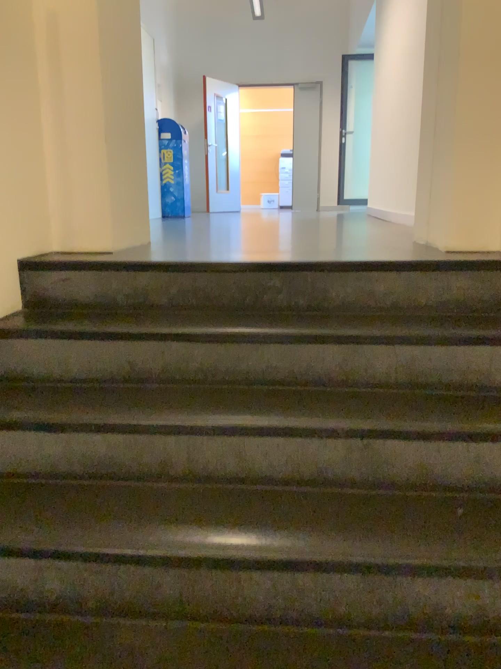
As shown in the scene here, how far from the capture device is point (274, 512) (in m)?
1.26

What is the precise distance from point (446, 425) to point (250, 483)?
0.50 metres

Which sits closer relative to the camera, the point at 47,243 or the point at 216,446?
the point at 216,446

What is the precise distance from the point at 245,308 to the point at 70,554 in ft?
2.99

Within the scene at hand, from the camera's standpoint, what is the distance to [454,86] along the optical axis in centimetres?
199

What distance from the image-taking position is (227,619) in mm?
1154

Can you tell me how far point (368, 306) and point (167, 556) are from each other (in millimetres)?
1003

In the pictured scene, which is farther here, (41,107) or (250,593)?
(41,107)

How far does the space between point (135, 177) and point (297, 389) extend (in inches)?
53.8

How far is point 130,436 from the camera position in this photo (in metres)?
1.41

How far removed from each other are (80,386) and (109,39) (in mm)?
1442

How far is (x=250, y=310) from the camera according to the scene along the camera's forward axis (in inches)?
71.3

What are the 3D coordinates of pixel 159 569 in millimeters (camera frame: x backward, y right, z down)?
(-1171, -190, 509)

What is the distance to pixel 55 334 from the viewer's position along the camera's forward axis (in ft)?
5.47

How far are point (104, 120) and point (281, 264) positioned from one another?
3.01ft

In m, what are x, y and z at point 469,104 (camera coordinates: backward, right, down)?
(-1.91, 0.76, -0.76)

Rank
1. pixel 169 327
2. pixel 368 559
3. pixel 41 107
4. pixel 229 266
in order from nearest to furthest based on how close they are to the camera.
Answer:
1. pixel 368 559
2. pixel 169 327
3. pixel 229 266
4. pixel 41 107

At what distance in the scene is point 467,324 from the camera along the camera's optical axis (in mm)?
1671

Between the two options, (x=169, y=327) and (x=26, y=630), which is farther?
(x=169, y=327)

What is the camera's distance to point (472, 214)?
1.95 metres

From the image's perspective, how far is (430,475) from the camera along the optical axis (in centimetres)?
135

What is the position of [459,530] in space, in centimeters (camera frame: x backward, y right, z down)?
(-119, 45, 43)

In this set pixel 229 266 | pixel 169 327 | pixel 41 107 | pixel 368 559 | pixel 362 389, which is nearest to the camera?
pixel 368 559
